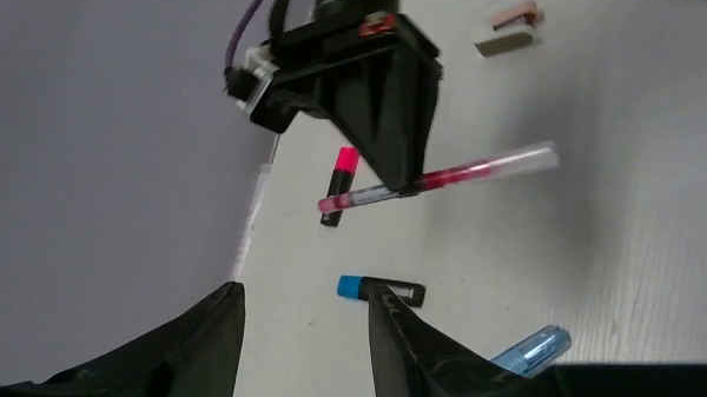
Ignoring sideways offset, the pink-ended marker at 533,158 is ahead of the fingertips along the approach axis by 0.089 meters.
The blue-ended marker at 537,350 lies at roughly 0.373 meters from the camera.
With the gripper as reference, the pink-ended marker at 533,158 sits to the right.
Relative to the jaws, the side-to-side position of the blue-ended marker at 537,350 is 0.181 meters to the right.
